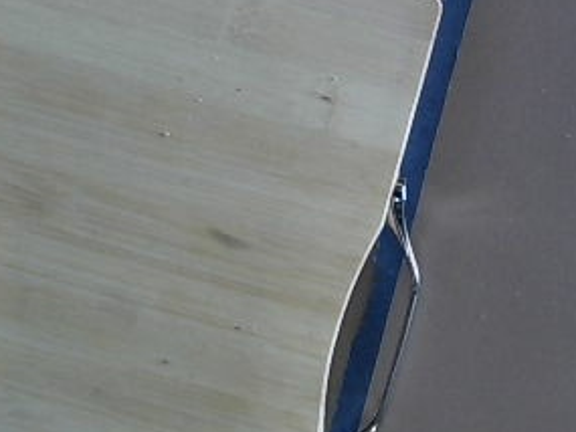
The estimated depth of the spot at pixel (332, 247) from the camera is 12.7 inches.
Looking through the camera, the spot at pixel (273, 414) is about 13.1 inches away.
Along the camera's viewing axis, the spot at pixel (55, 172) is 13.1 inches out.
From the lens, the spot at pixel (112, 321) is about 13.2 inches away.
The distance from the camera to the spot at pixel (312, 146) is 12.6 inches.
